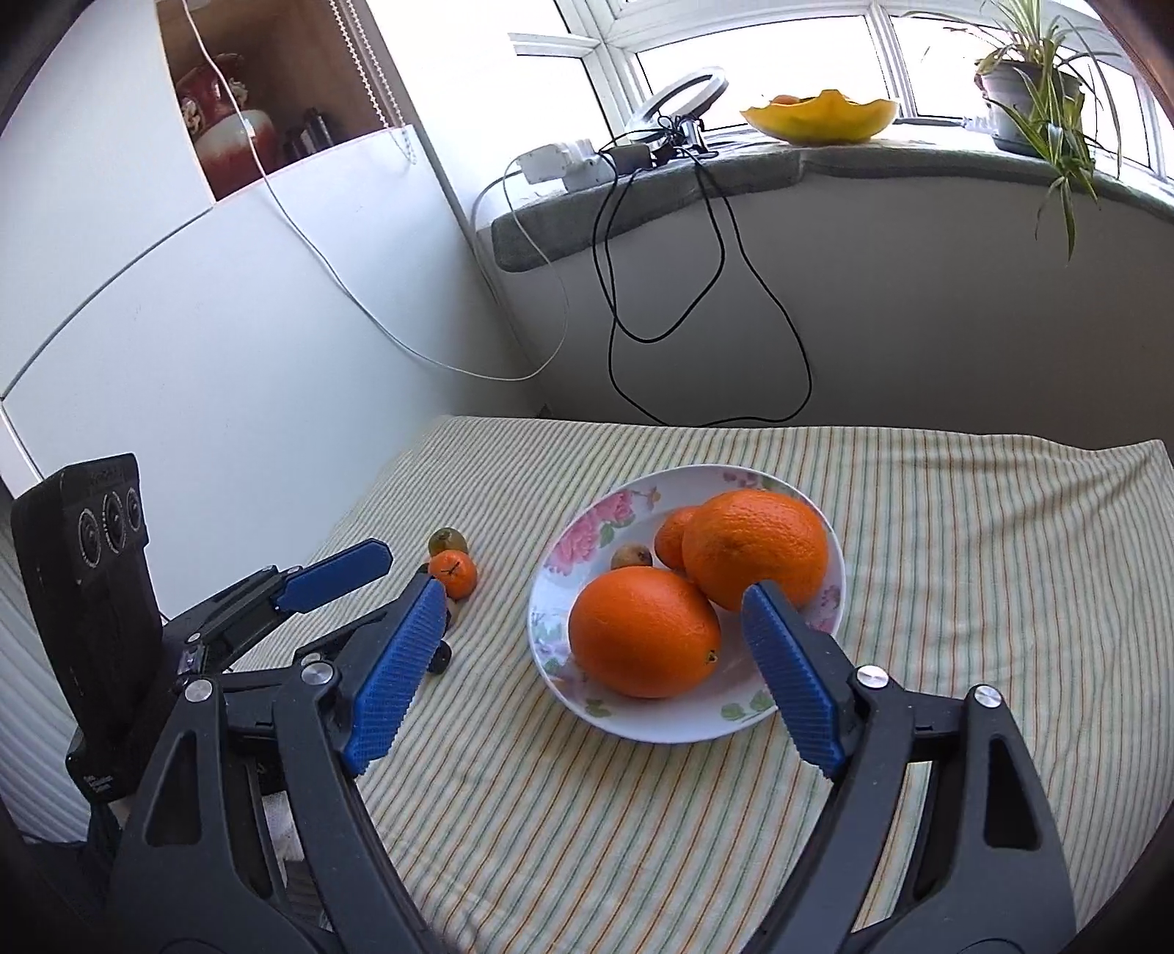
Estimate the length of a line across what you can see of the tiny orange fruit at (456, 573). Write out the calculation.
Real size ≈ 3.8 cm
Edge pixels: (439, 553), (472, 592)
Size in pixels = √((472 − 439)² + (592 − 553)²) = 51 px
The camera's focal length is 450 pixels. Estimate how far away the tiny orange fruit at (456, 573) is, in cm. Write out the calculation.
Depth = focal length × real size ÷ size in pixels = 450 × 3.8 ÷ 51 = 33.5 cm
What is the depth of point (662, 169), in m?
0.428
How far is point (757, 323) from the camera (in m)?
0.485
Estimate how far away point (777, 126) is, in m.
0.349
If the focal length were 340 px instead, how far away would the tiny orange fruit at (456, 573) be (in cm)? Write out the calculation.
Depth = focal length × real size ÷ size in pixels = 340 × 3.8 ÷ 51 = 25.3 cm
